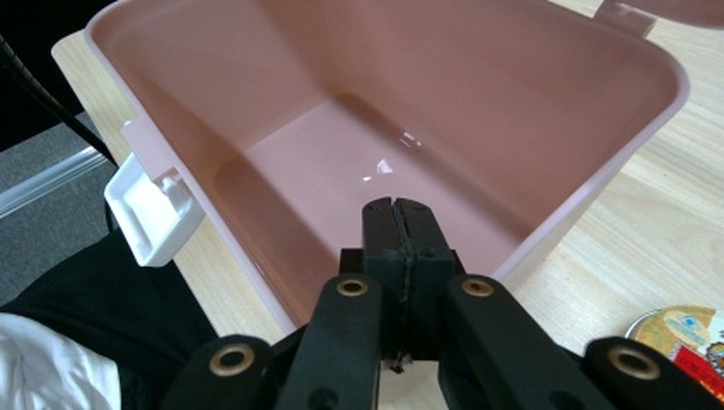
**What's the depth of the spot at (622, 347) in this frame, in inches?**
Looking through the camera, the spot at (622, 347) is about 2.2 inches away.

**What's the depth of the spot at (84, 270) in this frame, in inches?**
Looking through the camera, the spot at (84, 270) is about 12.4 inches away.

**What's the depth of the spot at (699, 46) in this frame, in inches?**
Looking through the camera, the spot at (699, 46) is about 12.5 inches away.

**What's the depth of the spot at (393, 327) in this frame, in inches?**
Looking through the camera, the spot at (393, 327) is about 3.2 inches away.

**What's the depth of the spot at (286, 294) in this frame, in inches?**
Looking through the camera, the spot at (286, 294) is about 8.8 inches away.

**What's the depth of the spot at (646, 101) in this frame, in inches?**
Looking through the camera, the spot at (646, 101) is about 5.3 inches away.

